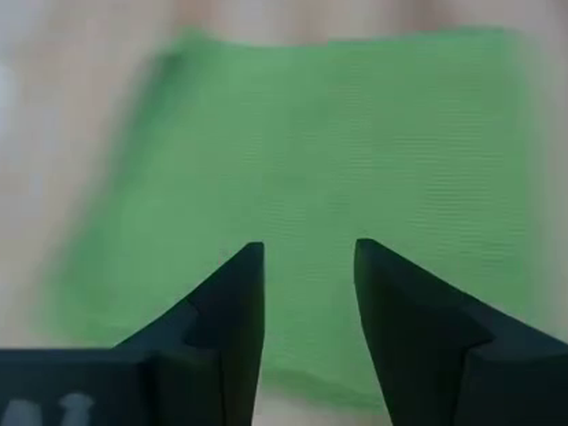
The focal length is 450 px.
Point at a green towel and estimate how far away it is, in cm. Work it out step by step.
Pixel: (306, 149)
Endpoints: (84, 222), (540, 215)
Size in the image = sqrt((540 - 84)**2 + (222 - 215)**2) = 456 px
Physical size ~ 21.4 cm
Distance = focal length * physical size / size in the image = 450 * 21.4 / 456 = 21.1 cm
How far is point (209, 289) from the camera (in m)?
0.078
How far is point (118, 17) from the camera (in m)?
0.311
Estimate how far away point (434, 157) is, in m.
0.203
